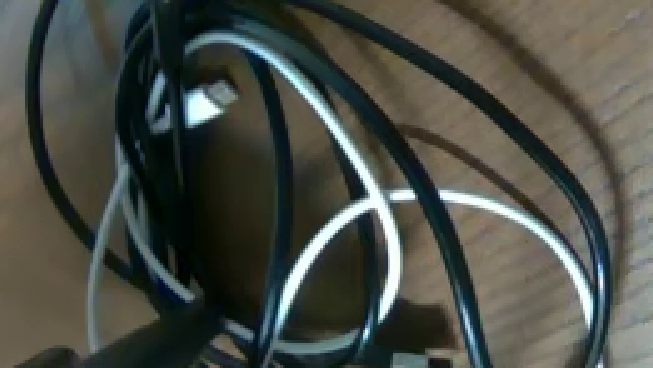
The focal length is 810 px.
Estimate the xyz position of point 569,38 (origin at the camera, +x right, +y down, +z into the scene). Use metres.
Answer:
(0.054, -0.032, 0.173)

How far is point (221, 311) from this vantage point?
0.915 ft

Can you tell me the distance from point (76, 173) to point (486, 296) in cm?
16.9

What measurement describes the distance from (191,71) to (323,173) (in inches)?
2.12

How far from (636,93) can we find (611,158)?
17 millimetres

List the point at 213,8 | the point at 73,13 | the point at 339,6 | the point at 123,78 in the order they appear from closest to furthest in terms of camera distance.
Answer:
1. the point at 339,6
2. the point at 213,8
3. the point at 123,78
4. the point at 73,13

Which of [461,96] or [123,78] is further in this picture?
[123,78]

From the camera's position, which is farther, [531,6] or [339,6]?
[339,6]

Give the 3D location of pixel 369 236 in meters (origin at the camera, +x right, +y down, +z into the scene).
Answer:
(0.013, 0.014, 0.229)

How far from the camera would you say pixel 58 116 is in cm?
30.9

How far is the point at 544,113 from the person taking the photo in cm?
18.4

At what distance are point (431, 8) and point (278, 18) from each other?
49 mm

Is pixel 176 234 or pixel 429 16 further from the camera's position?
pixel 176 234

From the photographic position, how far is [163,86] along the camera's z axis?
248 millimetres

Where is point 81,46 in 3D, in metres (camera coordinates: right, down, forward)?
(-0.080, -0.047, 0.288)

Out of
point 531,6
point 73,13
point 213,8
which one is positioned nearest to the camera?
point 531,6

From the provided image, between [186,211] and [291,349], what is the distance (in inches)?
2.13

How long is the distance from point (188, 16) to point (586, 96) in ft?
0.376

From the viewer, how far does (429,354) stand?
23.4cm

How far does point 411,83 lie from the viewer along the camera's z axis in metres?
0.205

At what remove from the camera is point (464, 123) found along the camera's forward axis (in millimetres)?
199

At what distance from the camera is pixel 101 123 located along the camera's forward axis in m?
0.295

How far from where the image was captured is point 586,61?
6.79 inches
